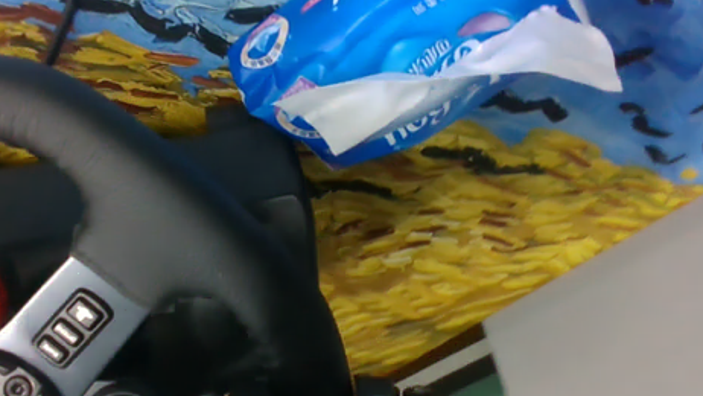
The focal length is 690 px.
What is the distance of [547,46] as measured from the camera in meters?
0.255

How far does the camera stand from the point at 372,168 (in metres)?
0.418

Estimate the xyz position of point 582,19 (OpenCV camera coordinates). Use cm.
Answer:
(9.4, -7.3, 28.7)

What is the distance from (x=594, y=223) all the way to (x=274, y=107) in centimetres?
31.8

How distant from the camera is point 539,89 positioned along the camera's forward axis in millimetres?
391

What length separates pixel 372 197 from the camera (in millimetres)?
443

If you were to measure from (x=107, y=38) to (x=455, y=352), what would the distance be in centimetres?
86.6

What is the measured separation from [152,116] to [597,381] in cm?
53.7

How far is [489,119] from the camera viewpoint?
402mm

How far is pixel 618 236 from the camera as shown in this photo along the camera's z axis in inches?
21.41

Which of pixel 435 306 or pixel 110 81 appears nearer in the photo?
pixel 110 81

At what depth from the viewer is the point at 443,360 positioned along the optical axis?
108.0 cm

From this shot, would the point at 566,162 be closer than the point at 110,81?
No

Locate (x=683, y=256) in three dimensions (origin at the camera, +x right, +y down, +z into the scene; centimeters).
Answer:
(30.9, 5.5, 65.6)

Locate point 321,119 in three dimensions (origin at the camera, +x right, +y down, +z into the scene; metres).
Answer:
(-0.013, -0.034, 0.295)

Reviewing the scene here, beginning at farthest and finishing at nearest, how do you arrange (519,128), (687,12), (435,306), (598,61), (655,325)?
1. (655,325)
2. (435,306)
3. (519,128)
4. (687,12)
5. (598,61)

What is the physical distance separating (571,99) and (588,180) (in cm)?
9.2

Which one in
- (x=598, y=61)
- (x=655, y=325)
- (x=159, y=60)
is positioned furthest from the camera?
(x=655, y=325)

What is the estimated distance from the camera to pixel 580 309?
720 mm

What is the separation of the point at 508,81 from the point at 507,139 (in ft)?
0.328

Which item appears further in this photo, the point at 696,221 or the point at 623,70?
the point at 696,221

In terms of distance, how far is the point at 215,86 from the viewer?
341 mm

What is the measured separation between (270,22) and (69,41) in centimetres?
9.0
